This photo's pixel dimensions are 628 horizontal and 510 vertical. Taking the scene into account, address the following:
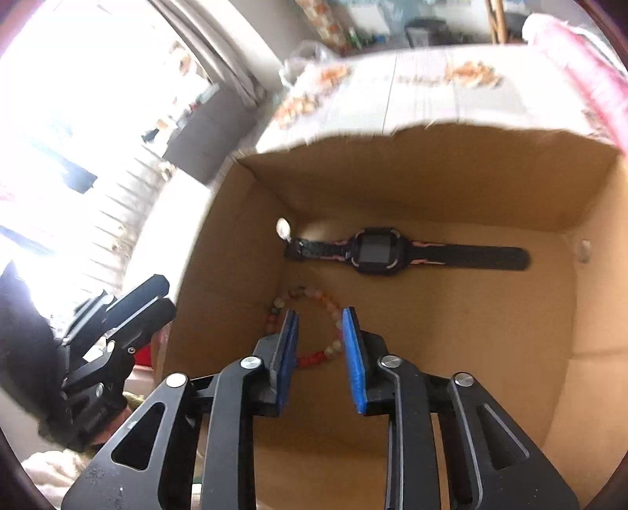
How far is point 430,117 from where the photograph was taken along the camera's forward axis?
0.24m

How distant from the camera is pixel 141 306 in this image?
0.333 ft

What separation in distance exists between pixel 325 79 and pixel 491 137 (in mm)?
412

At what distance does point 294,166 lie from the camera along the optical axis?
17.3 centimetres

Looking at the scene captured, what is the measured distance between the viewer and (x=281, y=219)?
22.8 cm

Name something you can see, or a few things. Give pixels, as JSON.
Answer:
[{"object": "open brown cardboard box", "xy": [588, 275]}]

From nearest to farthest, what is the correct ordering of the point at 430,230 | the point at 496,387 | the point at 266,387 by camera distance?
the point at 266,387, the point at 496,387, the point at 430,230

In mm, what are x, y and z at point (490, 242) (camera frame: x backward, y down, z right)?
(-164, -13, 139)

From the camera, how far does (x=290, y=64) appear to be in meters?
1.16

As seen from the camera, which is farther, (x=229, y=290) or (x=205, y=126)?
(x=205, y=126)

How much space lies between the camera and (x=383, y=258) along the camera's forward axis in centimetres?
18.5

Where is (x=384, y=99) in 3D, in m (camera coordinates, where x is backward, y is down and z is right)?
(-0.292, -0.235, 0.093)

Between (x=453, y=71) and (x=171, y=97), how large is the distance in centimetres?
186.9

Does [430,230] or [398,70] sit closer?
[430,230]

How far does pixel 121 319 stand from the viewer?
0.09 meters

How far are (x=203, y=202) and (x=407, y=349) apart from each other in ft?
4.88

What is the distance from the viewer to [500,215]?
0.15 meters

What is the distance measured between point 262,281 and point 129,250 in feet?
8.11
